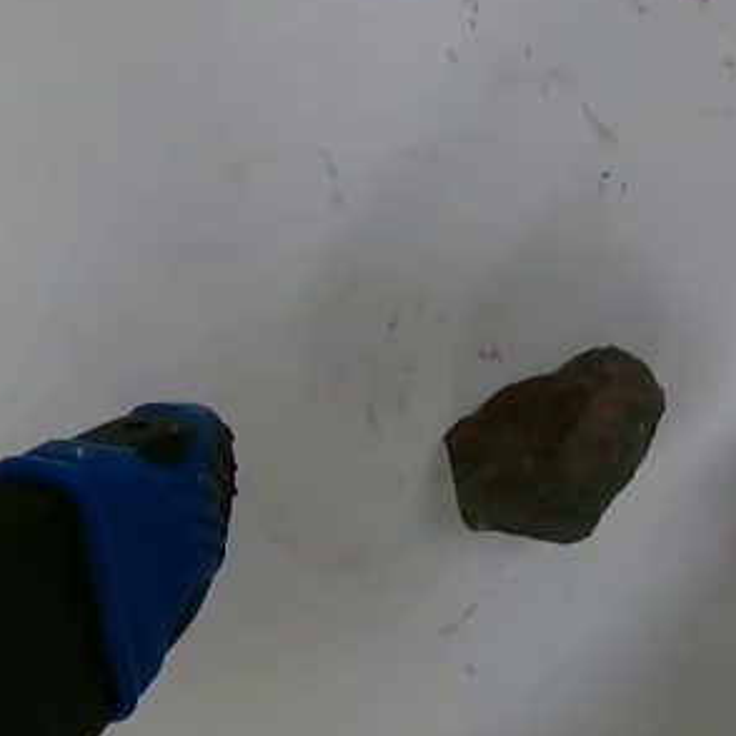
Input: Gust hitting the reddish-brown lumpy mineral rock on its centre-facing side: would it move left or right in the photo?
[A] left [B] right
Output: [B]
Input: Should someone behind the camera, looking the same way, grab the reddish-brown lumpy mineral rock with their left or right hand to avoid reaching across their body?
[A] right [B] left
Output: [A]
